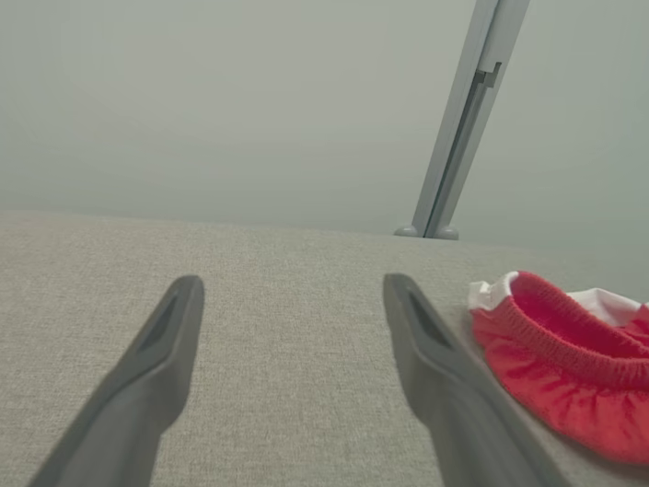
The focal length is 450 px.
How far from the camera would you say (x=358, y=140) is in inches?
26.16

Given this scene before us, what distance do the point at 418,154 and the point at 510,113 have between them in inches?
5.76

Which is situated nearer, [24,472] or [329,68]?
[24,472]

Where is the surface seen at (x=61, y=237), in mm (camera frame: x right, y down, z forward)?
(-202, -4, 336)

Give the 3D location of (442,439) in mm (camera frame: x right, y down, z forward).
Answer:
(19, 32, 74)

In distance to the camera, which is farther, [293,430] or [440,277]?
[440,277]

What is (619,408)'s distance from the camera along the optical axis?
0.21 m

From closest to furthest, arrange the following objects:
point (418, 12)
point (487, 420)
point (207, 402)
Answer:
1. point (487, 420)
2. point (207, 402)
3. point (418, 12)

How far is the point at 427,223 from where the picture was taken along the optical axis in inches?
30.26

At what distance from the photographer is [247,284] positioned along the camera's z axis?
0.31 metres

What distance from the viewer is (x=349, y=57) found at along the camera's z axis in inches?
23.77

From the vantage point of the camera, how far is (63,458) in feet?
0.18

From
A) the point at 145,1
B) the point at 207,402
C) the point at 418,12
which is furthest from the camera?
the point at 418,12

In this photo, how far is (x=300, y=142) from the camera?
2.133 ft

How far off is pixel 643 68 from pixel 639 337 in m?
0.59

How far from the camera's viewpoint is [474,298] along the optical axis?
284 mm

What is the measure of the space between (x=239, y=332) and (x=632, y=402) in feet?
0.66

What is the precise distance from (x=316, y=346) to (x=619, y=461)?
16.1cm

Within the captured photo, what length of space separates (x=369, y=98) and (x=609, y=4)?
0.34 m

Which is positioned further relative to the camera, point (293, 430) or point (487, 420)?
point (293, 430)

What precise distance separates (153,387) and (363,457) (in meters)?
0.16

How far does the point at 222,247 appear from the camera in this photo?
1.169 ft

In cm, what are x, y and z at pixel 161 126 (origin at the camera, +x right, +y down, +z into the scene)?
(-22.0, -15.7, 60.4)
